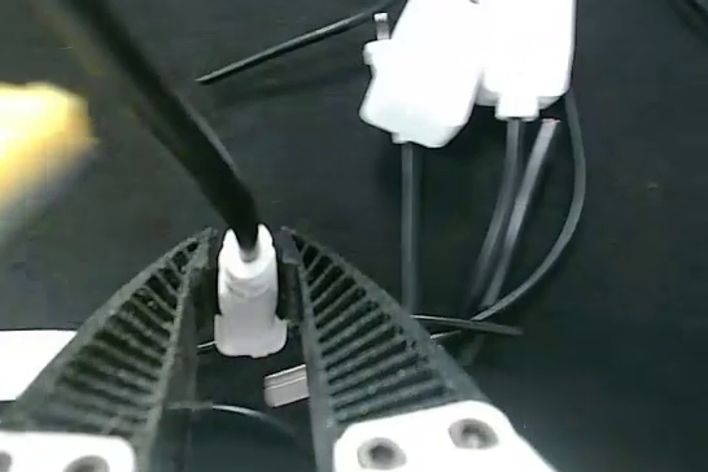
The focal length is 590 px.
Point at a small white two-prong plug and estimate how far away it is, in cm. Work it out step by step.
Position in the image: (248, 305)
Edge pixels: (217, 291), (278, 291)
Size in pixels = 278 − 217 = 61 px
Actual size ≈ 1.3 cm
Distance = focal length × actual size / size in pixels = 590 × 1.3 / 61 = 12.6 cm
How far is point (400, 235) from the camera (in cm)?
21.1
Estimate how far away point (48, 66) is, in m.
0.24
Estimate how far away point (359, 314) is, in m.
0.10
